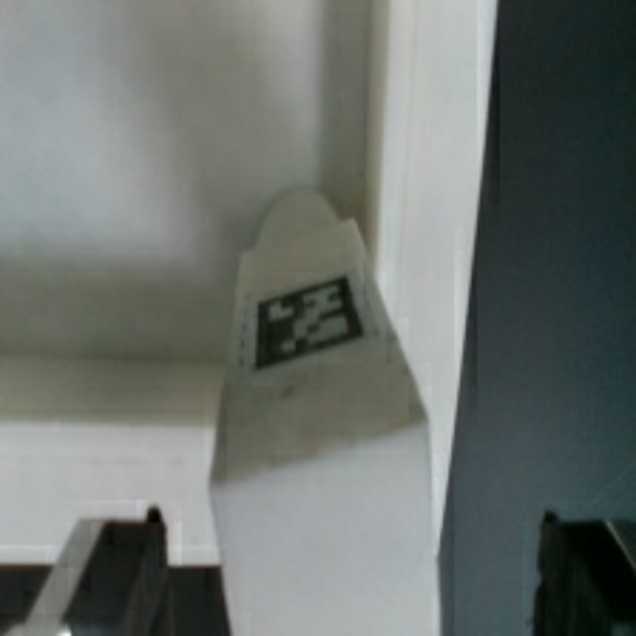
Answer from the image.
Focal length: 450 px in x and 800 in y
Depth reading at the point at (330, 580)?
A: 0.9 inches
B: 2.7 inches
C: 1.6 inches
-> B
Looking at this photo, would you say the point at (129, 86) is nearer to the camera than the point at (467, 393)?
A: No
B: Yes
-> B
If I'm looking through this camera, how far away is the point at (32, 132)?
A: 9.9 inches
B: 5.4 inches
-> B
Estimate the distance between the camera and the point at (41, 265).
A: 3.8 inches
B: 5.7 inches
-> B
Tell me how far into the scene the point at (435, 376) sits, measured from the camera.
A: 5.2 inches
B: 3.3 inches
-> A
